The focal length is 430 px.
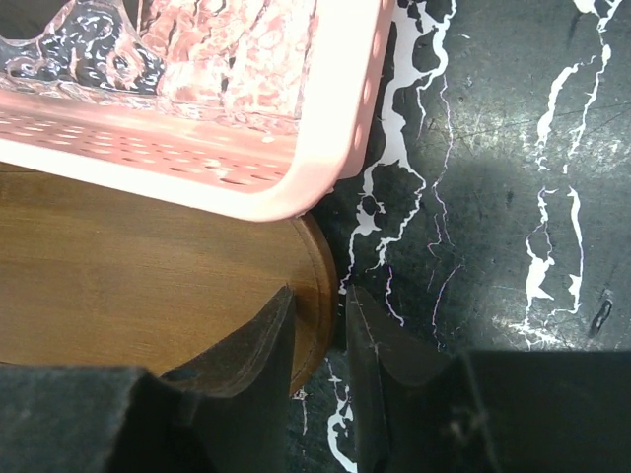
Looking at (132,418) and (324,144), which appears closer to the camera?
(132,418)

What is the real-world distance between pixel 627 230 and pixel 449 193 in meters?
0.060

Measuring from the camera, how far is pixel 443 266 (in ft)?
0.528

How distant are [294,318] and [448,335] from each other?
65 mm

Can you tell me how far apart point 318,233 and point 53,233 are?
119mm

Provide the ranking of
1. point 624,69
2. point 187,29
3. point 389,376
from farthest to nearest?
point 187,29 → point 624,69 → point 389,376

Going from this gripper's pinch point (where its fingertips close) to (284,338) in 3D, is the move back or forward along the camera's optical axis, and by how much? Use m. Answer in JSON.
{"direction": "back", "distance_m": 0.031}

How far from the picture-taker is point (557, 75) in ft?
0.461

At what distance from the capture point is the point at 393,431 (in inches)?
2.27

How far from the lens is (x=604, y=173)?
0.140 meters

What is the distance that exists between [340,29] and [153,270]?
0.415 ft

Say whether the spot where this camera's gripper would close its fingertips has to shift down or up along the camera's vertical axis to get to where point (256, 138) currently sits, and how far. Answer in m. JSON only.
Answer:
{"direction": "up", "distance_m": 0.054}

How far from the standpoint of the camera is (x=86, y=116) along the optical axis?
0.176 meters

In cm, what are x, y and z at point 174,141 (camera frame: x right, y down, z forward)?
(-5.0, -3.4, 15.3)

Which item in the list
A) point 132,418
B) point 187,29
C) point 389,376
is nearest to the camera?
point 132,418

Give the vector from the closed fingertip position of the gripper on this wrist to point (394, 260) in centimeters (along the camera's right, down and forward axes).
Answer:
(3.5, -1.0, 1.7)

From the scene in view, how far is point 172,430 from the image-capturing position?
0.043 meters

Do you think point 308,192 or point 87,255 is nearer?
point 308,192

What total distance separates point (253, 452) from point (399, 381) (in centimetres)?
2.7

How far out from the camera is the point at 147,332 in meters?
0.176

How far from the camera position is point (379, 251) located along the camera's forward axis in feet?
0.552

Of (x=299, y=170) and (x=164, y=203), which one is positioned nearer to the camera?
(x=299, y=170)

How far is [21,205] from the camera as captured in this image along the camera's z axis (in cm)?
19.1

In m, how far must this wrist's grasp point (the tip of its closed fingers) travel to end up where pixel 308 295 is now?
0.002

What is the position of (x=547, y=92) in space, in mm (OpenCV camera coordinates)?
(79, -49, 142)

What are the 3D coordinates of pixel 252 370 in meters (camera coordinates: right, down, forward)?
(-0.011, 0.024, 0.077)

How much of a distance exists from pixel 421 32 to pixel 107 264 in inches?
6.02
